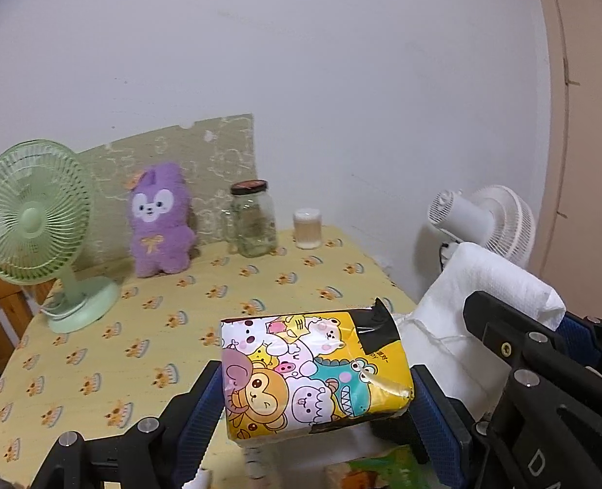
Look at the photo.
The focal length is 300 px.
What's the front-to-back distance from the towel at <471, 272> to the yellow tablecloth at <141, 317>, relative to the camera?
My estimate is 30.2 centimetres.
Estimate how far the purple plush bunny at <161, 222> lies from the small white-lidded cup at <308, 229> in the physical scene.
About 28.8 centimetres.
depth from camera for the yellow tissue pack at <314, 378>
About 9.9 centimetres.
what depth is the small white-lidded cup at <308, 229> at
Maybe 59.5 centimetres.
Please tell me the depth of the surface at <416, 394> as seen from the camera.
About 9.4 centimetres from the camera.
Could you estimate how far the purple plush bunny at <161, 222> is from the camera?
I'd say 52.7 centimetres.
